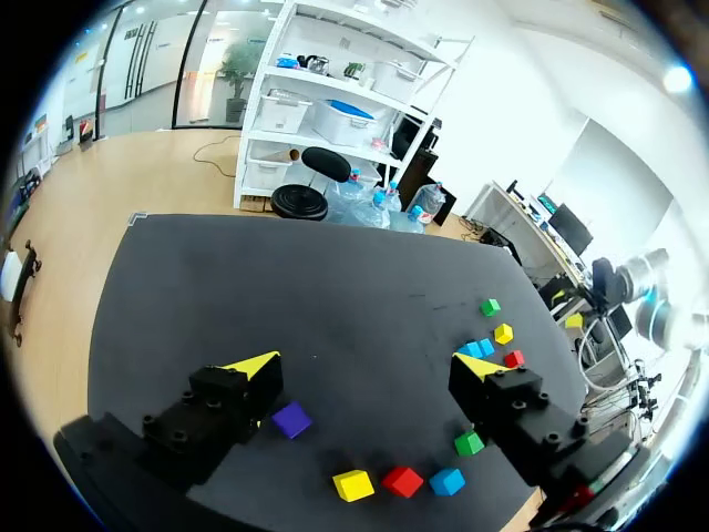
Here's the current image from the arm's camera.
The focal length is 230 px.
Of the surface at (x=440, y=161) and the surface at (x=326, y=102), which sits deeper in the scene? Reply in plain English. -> Of the pair the surface at (x=440, y=161) and the surface at (x=326, y=102), the one farther out is the surface at (x=440, y=161).
